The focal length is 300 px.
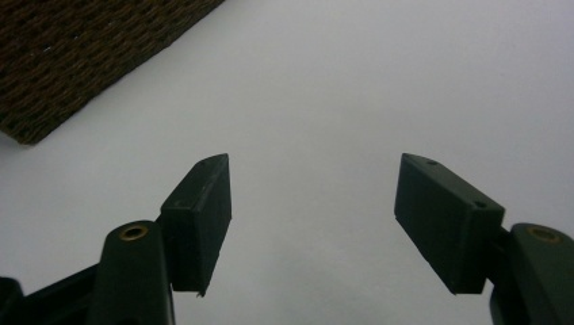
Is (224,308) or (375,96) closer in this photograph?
(224,308)

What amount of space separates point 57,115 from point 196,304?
0.856 ft

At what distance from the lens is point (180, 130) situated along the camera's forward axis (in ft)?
0.920

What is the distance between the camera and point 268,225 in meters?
0.213

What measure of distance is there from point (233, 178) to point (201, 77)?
138mm

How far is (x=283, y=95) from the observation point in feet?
0.917

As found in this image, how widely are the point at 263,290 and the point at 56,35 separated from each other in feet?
0.995

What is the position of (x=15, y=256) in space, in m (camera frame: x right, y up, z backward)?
(-0.221, -0.077, -0.238)

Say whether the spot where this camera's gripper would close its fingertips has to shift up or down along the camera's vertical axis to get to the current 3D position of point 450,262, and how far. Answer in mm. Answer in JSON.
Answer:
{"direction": "down", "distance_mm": 19}

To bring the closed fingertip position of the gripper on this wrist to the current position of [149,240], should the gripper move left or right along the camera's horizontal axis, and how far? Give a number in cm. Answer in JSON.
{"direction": "left", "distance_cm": 3.9}

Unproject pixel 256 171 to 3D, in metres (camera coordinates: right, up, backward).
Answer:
(-0.024, -0.007, -0.239)

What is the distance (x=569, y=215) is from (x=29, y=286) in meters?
0.376

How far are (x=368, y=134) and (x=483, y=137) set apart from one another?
8.3 centimetres

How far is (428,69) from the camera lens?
26.4 cm

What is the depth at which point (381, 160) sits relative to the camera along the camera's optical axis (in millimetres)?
224

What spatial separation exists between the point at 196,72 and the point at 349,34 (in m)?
0.170

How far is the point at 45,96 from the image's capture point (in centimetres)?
29.6

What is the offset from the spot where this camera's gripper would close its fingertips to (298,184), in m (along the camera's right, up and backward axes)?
(0.000, -0.011, -0.113)

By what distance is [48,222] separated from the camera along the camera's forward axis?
25.1cm

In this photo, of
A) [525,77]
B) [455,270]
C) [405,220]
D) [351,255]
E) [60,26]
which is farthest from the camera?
[60,26]

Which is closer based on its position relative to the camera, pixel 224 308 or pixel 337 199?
pixel 224 308

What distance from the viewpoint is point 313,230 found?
0.671 ft

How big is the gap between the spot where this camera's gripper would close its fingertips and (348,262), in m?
0.101

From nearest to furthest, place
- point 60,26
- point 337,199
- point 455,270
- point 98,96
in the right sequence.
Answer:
point 455,270
point 337,199
point 60,26
point 98,96

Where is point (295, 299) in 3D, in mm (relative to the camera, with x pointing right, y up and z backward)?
(6, -86, -183)

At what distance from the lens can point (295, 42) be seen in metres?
0.319

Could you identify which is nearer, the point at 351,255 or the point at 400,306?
the point at 400,306
